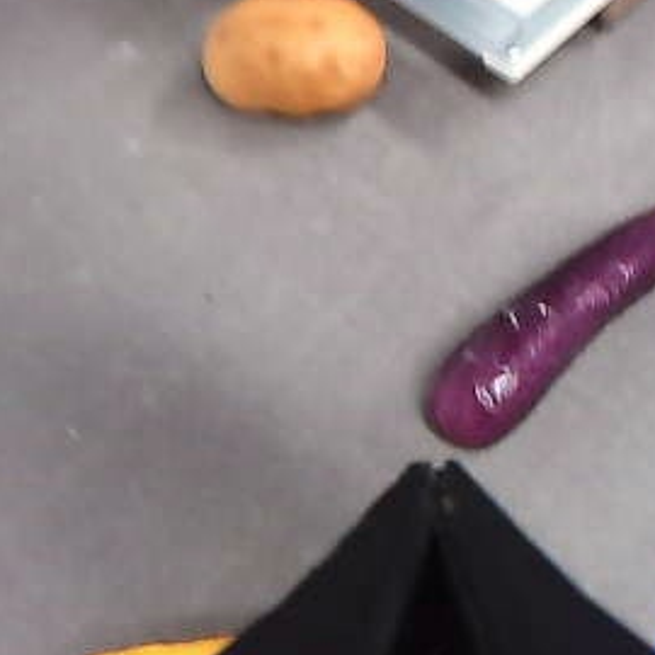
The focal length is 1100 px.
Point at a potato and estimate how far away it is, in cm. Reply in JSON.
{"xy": [294, 49], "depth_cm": 53.1}
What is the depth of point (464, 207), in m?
0.531
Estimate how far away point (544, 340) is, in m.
0.445
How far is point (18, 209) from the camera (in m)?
0.566
